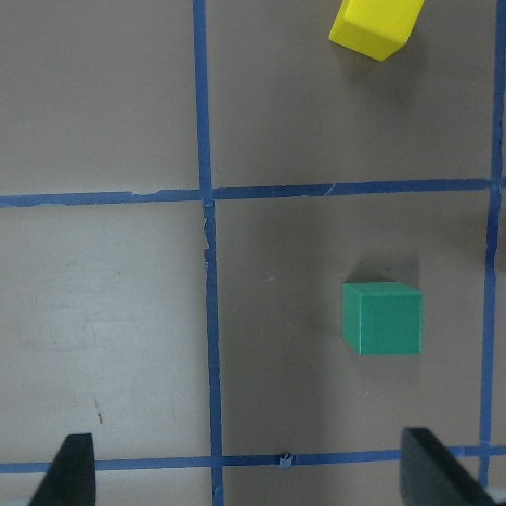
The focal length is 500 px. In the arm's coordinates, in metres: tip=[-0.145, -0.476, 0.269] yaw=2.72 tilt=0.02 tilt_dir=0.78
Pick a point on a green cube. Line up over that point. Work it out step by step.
Green cube: pixel (383, 311)
Going straight down, the gripper lands at: (221, 289)
Gap right in the image ≈ 0.122 m
Gap up in the image ≈ -0.009 m
Image right, in the arm's axes = (cos(yaw), sin(yaw)) = (cos(2.72), sin(2.72)) = (-0.912, 0.409)
Image up, in the arm's axes = (-sin(yaw), cos(yaw)) = (-0.409, -0.912)
Move = gap right × image right + gap up × image up = 0.122 × (-0.912, 0.409) + (-0.009) × (-0.409, -0.912) = (-0.108, 0.058) m
Target = tip + move = (-0.145, -0.476) + (-0.108, 0.058) = (-0.253, -0.418) m
Length of the move = √((-0.108)² + 0.058²) = 0.123 m
Lined up before moving (within 0.02 m)? 0.123 ≥ 0.02, so no
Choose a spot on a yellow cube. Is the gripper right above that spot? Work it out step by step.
Yellow cube: pixel (373, 27)
Going straight down, the gripper lands at: (221, 289)
Gap right in the image ≈ 0.106 m
Gap up in the image ≈ 0.198 m
Image right, in the arm's axes = (cos(yaw), sin(yaw)) = (cos(2.72), sin(2.72)) = (-0.912, 0.409)
Image up, in the arm's axes = (-sin(yaw), cos(yaw)) = (-0.409, -0.912)
Move = gap right × image right + gap up × image up = 0.106 × (-0.912, 0.409) + 0.198 × (-0.409, -0.912) = (-0.178, -0.137) m
Target = tip + move = (-0.145, -0.476) + (-0.178, -0.137) = (-0.323, -0.613) m
Length of the move = √((-0.178)² + (-0.137)²) = 0.225 m
Lined up (within 0.02 m)? 0.225 ≥ 0.02, so no
